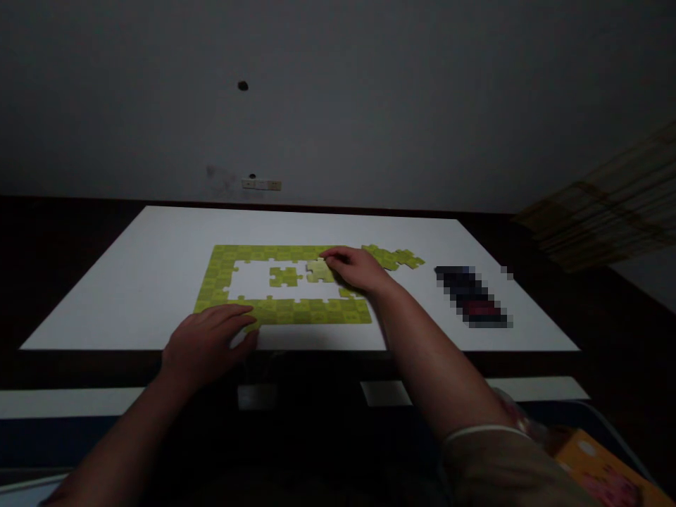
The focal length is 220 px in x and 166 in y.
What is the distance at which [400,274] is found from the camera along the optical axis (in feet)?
1.703

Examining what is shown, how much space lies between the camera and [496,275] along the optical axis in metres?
0.535

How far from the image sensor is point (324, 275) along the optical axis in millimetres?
447

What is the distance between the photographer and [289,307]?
1.265 feet

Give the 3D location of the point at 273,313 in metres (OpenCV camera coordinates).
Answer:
(-0.114, 0.141, 0.370)

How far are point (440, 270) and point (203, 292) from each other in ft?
1.633

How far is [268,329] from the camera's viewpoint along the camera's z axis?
351 mm

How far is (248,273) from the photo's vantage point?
417 mm

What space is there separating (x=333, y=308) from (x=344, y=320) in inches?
1.23

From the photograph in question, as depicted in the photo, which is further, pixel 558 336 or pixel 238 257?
pixel 558 336

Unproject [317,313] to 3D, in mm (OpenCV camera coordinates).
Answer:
(-39, 142, 391)

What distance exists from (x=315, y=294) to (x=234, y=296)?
0.153 m

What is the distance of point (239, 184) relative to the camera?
124.9cm

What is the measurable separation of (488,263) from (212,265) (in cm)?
60.3

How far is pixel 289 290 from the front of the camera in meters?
0.412

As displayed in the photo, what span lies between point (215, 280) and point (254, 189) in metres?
1.134

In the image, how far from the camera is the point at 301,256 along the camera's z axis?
0.482 meters

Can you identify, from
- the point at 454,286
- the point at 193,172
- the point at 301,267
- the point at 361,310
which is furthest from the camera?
the point at 193,172

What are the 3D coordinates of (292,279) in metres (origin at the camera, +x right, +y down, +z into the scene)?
(-0.094, 0.069, 0.432)

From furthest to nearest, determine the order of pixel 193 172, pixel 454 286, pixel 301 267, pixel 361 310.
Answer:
pixel 193 172 > pixel 454 286 > pixel 301 267 > pixel 361 310

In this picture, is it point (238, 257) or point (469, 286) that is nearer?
point (238, 257)

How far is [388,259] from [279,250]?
0.248 m
